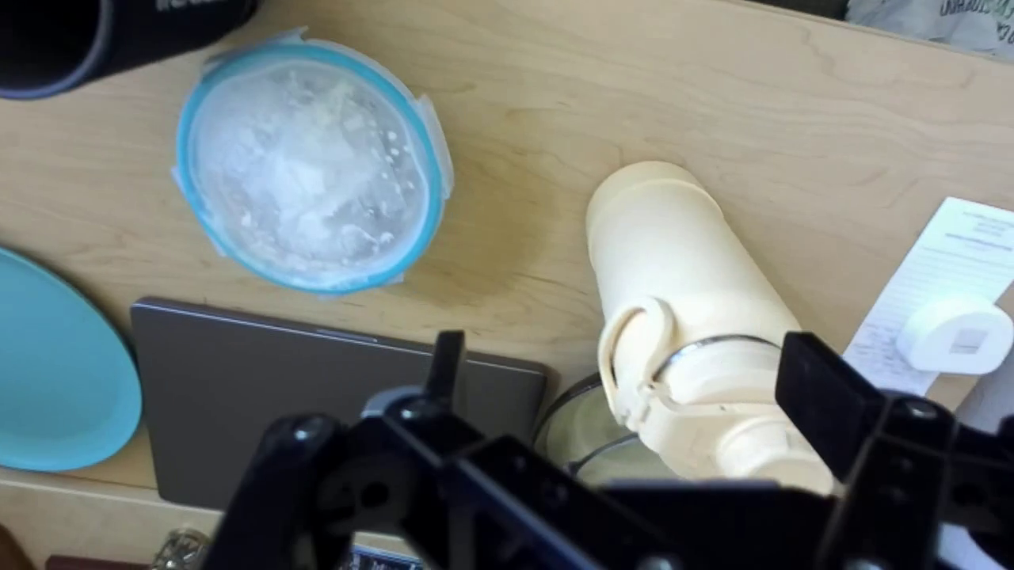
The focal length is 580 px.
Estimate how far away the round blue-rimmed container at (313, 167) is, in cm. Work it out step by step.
Physical size ~ 16.1 cm
Edge pixels: (185, 102), (436, 227)
Size in pixels = sqrt((436 - 185)**2 + (227 - 102)**2) = 280 px
Distance from the camera = focal length * physical size / size in pixels = 580 * 16.1 / 280 = 33.4 cm
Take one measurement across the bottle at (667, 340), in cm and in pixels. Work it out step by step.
Physical size ~ 9.2 cm
Edge pixels: (597, 355), (792, 315)
Size in pixels = sqrt((792 - 597)**2 + (355 - 315)**2) = 199 px
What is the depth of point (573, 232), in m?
0.46
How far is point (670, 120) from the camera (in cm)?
41.3
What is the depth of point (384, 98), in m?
0.34
